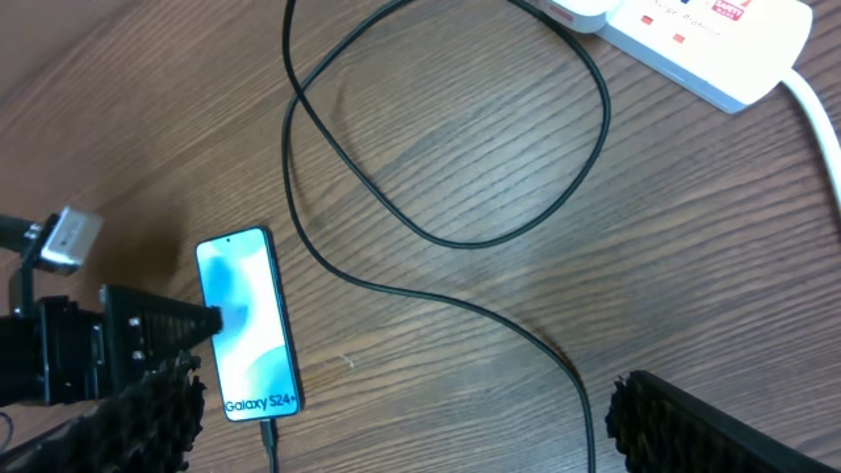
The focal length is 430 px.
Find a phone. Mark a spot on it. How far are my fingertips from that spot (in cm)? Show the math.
Where the fingertips would meet: at (415, 391), depth ≈ 9.5 cm
Phone: at (234, 256), depth ≈ 36.1 cm
Ahead = object depth - fingertip depth = 36.1 - 9.5 = 26.6 cm
Right of the fingertips ≈ -15.4 cm
Down from the fingertips ≈ -1.6 cm
Distance = sqrt(ahead^2 + right^2 + down^2) = sqrt(26.6^2 + (-15.4)^2 + (-1.6)^2) = 30.8 cm
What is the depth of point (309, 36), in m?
0.354
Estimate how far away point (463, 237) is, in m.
0.318
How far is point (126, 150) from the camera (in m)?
0.406
